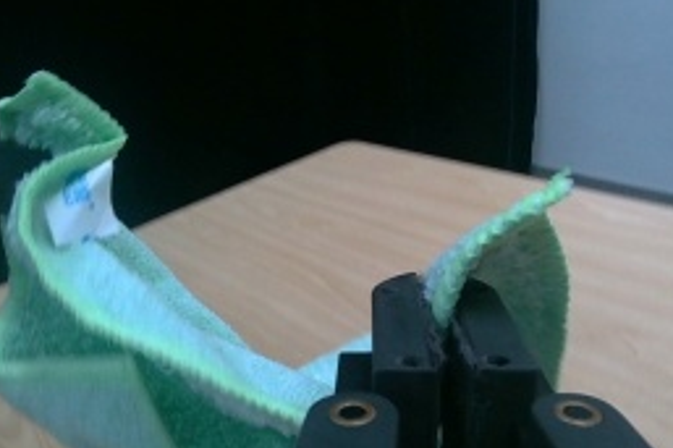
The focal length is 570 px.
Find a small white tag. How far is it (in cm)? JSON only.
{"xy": [82, 218], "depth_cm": 15.8}
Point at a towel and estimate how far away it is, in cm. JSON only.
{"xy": [106, 352], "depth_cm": 12.3}
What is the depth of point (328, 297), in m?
0.44
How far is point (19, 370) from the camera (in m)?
0.14
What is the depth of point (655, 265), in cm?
43.2
